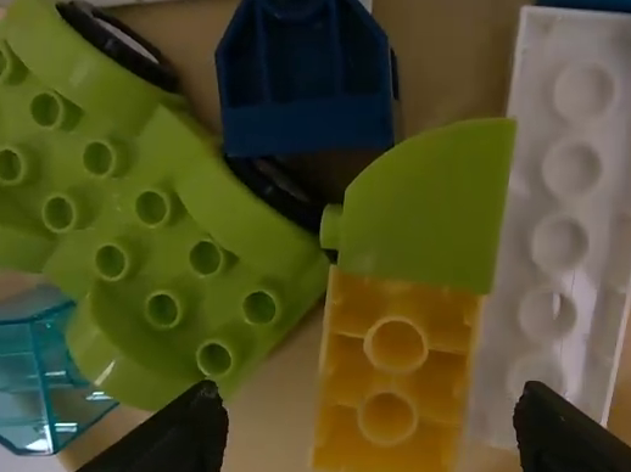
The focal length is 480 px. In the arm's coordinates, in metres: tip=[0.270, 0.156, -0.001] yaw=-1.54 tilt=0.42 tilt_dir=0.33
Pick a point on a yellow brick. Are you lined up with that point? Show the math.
Yellow brick: at (386, 456)
Spot straight below the gripper: (383, 359)
Gap right in the picture ≈ 0.004 m
Gap up in the picture ≈ -0.012 m
Picture right, in the arm's axes = (cos(yaw), sin(yaw)) = (cos(-1.54), sin(-1.54)) = (0.031, -1.000)
Picture up, in the arm's axes = (-sin(yaw), cos(yaw)) = (1.000, 0.031)
Move = gap right × picture right + gap up × picture up = 0.004 × (0.031, -1.000) + (-0.012) × (1.000, 0.031) = (-0.012, -0.004) m
Target = tip + move = (0.270, 0.156) + (-0.012, -0.004) = (0.258, 0.152) m
Distance to move = √((-0.012)² + (-0.004)²) = 0.013 m
Lined up (within 0.02 m)? 0.013 < 0.02, so yes
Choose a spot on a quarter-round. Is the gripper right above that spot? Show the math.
Quarter-round: at (435, 200)
Spot straight below the gripper: (383, 359)
Gap right in the picture ≈ 0.013 m
Gap up in the picture ≈ 0.041 m
Picture right, in the arm's axes = (cos(yaw), sin(yaw)) = (cos(-1.54), sin(-1.54)) = (0.031, -1.000)
Picture up, in the arm's axes = (-sin(yaw), cos(yaw)) = (1.000, 0.031)
Move = gap right × picture right + gap up × picture up = 0.013 × (0.031, -1.000) + 0.041 × (1.000, 0.031) = (0.041, -0.012) m
Target = tip + move = (0.270, 0.156) + (0.041, -0.012) = (0.311, 0.144) m
Distance to move = √(0.041² + (-0.012)²) = 0.043 m
Lined up (within 0.02 m)? 0.043 ≥ 0.02, so no
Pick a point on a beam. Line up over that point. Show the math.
Beam: at (563, 245)
Spot straight below the gripper: (383, 359)
Gap right in the picture ≈ 0.041 m
Gap up in the picture ≈ 0.032 m
Picture right, in the arm's axes = (cos(yaw), sin(yaw)) = (cos(-1.54), sin(-1.54)) = (0.031, -1.000)
Picture up, in the arm's axes = (-sin(yaw), cos(yaw)) = (1.000, 0.031)
Move = gap right × picture right + gap up × picture up = 0.041 × (0.031, -1.000) + 0.032 × (1.000, 0.031) = (0.033, -0.040) m
Target = tip + move = (0.270, 0.156) + (0.033, -0.040) = (0.303, 0.116) m
Distance to move = √(0.033² + (-0.040)²) = 0.052 m
Lined up to begin with (within 0.02 m)? 0.052 ≥ 0.02, so no
